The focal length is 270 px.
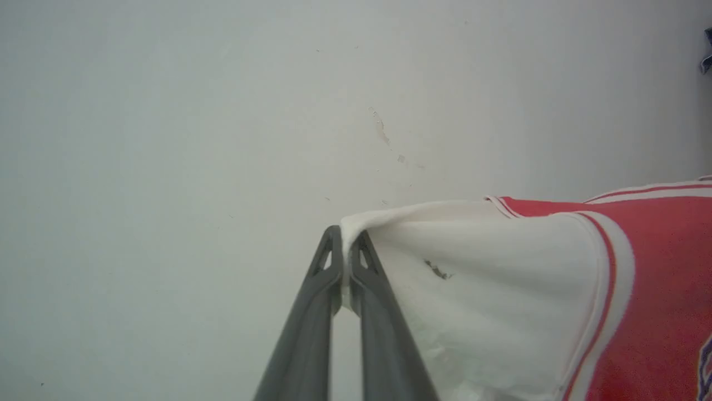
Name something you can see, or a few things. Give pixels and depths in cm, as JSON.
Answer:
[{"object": "pale wall", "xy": [222, 111], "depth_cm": 55.5}]

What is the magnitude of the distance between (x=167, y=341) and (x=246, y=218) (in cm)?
29.0

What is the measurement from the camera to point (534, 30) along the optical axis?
0.66m

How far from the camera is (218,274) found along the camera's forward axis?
54.7 cm

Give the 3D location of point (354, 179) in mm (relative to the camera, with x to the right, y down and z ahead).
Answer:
(2, -30, 593)

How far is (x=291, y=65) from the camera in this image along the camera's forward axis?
0.58 meters

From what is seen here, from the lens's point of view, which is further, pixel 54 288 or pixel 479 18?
pixel 479 18

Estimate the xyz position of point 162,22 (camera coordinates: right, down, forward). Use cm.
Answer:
(-38.4, -34.5, 53.8)

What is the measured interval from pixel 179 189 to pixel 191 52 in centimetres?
27.8

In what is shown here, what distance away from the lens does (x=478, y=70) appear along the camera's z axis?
0.64m

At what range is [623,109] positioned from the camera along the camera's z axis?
675mm

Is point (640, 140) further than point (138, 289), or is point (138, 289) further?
point (640, 140)

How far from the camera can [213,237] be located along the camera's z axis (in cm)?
54.7

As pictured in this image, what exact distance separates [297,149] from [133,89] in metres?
0.34

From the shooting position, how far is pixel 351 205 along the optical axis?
1.928 ft

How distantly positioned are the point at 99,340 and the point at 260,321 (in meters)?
0.32

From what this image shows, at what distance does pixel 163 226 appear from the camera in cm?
53.6

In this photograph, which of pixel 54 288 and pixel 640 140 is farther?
pixel 640 140
